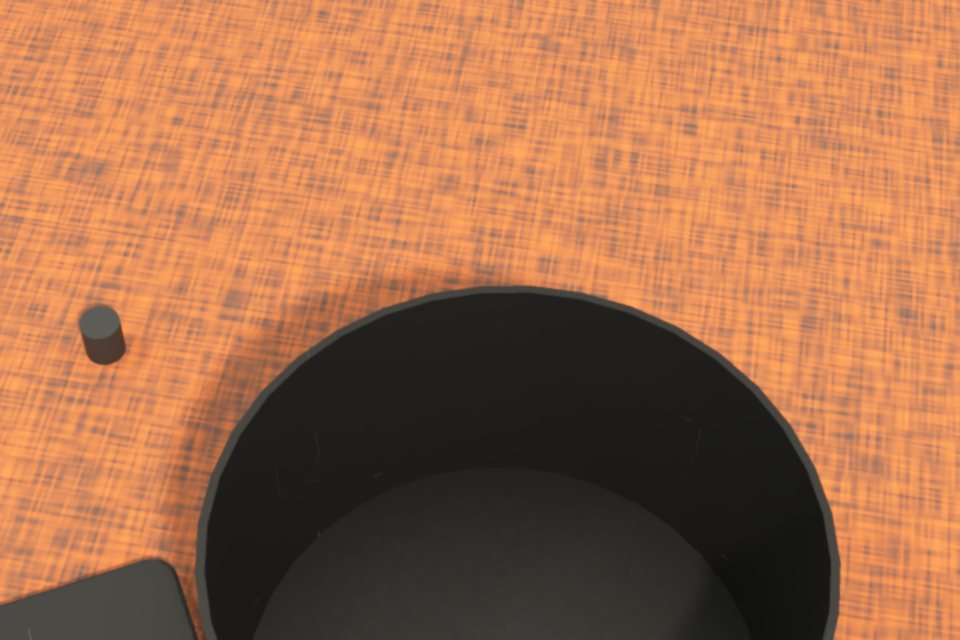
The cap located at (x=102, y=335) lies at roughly 72 cm from the camera.
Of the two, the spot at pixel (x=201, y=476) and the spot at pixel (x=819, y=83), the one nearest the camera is the spot at pixel (x=201, y=476).
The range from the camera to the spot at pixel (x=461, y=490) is 70 cm.
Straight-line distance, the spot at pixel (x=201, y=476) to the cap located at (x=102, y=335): 7 cm.
